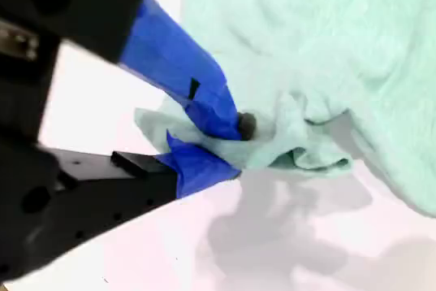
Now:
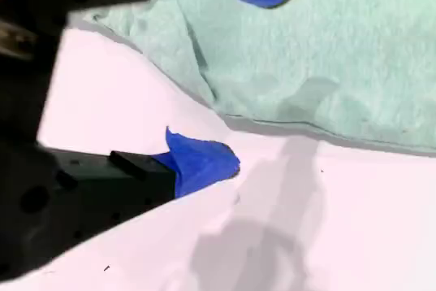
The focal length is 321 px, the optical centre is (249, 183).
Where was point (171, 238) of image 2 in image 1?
out of view
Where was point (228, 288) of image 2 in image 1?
out of view
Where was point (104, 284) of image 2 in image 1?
out of view
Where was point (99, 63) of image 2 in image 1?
[211, 24]
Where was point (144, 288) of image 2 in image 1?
out of view
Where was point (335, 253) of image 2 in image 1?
out of view
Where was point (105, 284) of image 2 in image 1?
out of view
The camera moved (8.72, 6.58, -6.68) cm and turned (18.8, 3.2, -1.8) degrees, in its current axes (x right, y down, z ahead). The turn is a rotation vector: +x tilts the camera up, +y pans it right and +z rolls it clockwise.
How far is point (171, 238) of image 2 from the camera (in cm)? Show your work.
Match in image 1: out of view, so can't triangulate
Depth by eye ≈ 16.2 cm
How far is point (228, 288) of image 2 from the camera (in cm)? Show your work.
Match in image 1: out of view, so can't triangulate
Depth by eye ≈ 13.6 cm
